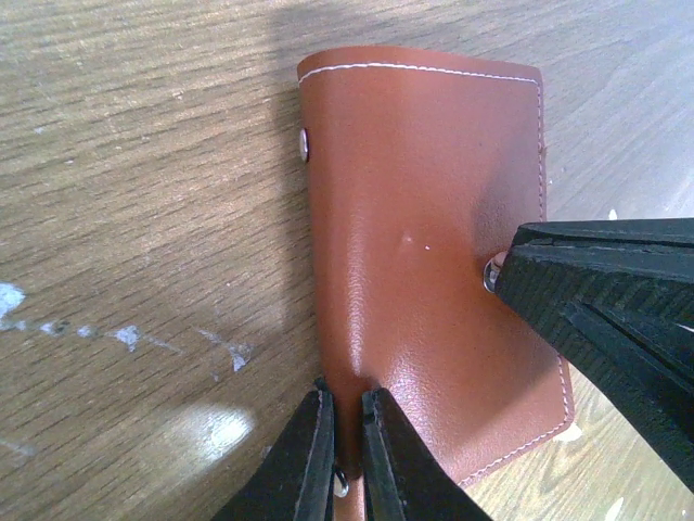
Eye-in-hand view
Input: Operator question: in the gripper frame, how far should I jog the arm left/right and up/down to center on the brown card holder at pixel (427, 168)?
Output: Right 0.7 inches, then up 2.0 inches
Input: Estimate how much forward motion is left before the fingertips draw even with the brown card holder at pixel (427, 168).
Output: 0.9 inches
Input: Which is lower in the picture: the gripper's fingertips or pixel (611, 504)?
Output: Pixel (611, 504)
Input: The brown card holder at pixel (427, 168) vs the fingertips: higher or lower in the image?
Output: Higher
